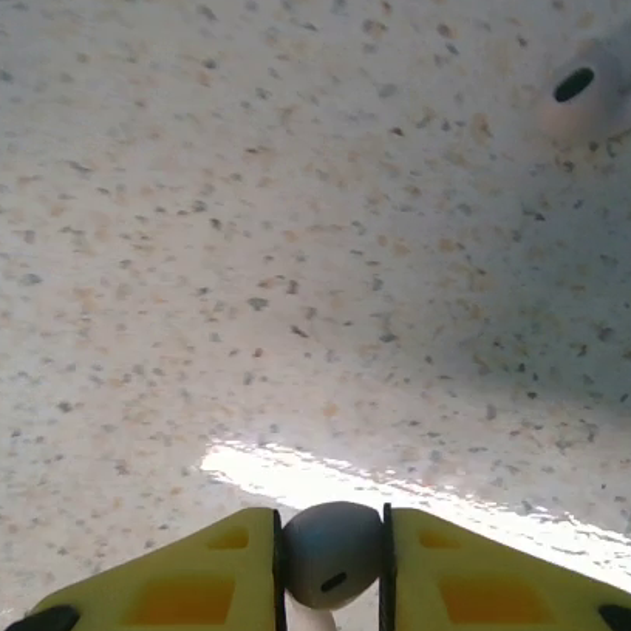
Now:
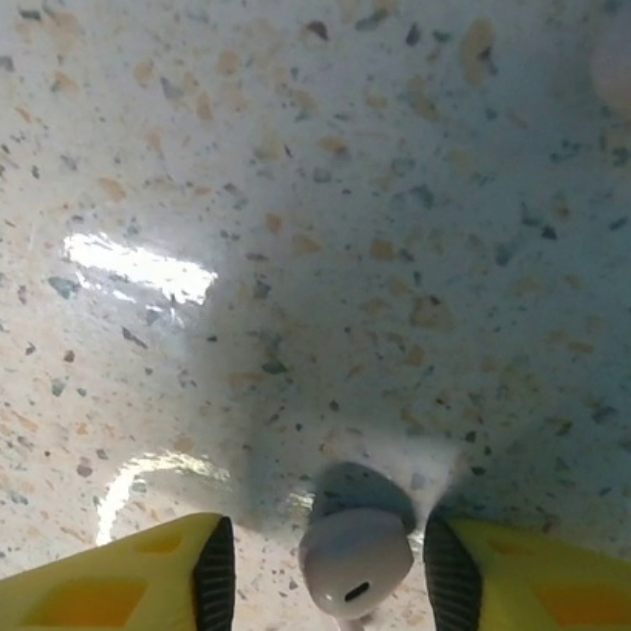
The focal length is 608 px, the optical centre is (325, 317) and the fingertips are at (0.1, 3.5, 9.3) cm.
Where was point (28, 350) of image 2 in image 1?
[232, 353]
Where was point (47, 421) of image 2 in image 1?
[240, 407]
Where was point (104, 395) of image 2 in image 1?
[278, 378]
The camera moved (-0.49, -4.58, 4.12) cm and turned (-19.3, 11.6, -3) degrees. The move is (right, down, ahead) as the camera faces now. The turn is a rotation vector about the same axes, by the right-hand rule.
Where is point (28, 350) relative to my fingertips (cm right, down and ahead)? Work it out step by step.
In image 1: (232, 353)
Lens distortion: small
Without the rotation = (232, 353) rotated by (19.3, -11.6, 3) degrees = (96, 130)
Shift in y = 130 − 350 = -220 px
Pixels from centre = 130 − 317 = -187 px
Depth = (focal length × move down − pixels from centre × move ahead) / shift = (608 × (-4.58) − (-187) × 4.12) / (-220) = (-2784.64 − (-770.44)) / (-220) = -2014.2 / (-220) = 9.2 cm
Right of the camera = (x − centre x) × depth / focal length = (28 − 325) × 9.2 / 608 = -4.5 cm
Down from the camera = (y − centre y) × depth / focal length = (350 − 317) × 9.2 / 608 = 0.5 cm
From the fingertips = (right, down, depth) − fingertips = (-4.5, 0.5, 9.2) − (0.1, 3.5, 9.3) = (-4.6, -3.0, -0.1) cm
Between the fingers? no
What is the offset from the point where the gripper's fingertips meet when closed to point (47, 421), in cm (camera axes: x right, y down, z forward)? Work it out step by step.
In image 1: (240, 407)
Lens distortion: small
Without the rotation = (240, 407) rotated by (19.3, -11.6, 3) degrees = (107, 190)
Shift in y = 190 − 421 = -231 px
Pixels from centre = 190 − 317 = -127 px
Depth = (focal length × move down − pixels from centre × move ahead) / shift = (608 × (-4.58) − (-127) × 4.12) / (-231) = (-2784.64 − (-523.24)) / (-231) = -2261.4 / (-231) = 9.8 cm
Right of the camera = (x − centre x) × depth / focal length = (47 − 325) × 9.8 / 608 = -4.5 cm
Down from the camera = (y − centre y) × depth / focal length = (421 − 317) × 9.8 / 608 = 1.7 cm
From the fingertips = (right, down, depth) − fingertips = (-4.5, 1.7, 9.8) − (0.1, 3.5, 9.3) = (-4.6, -1.8, 0.5) cm
Between the fingers? maybe
